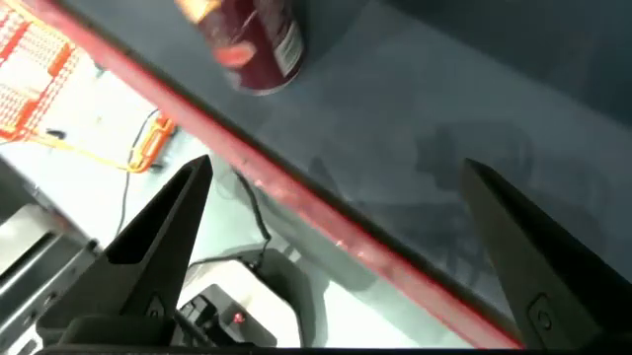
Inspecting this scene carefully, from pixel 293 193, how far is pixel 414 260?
102mm

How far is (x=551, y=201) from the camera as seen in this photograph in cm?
21.9

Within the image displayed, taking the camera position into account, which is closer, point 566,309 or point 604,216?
point 566,309

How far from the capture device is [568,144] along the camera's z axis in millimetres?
226

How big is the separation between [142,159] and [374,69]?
1230 millimetres

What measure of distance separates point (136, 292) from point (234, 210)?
1.137 meters

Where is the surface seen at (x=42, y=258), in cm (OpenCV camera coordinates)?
(-30.5, 9.6, 36.5)

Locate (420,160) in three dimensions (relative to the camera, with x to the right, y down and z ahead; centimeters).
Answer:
(7.9, -1.1, 23.9)

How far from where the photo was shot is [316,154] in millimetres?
250

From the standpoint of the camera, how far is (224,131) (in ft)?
0.872

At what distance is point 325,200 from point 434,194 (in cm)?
7.9

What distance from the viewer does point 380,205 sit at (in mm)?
236

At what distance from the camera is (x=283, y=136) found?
0.257 metres

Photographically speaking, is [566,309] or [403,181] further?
[403,181]

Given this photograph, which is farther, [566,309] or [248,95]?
[248,95]

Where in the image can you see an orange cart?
[39, 68]

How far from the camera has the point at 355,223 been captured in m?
0.242

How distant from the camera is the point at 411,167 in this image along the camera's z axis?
23.9cm
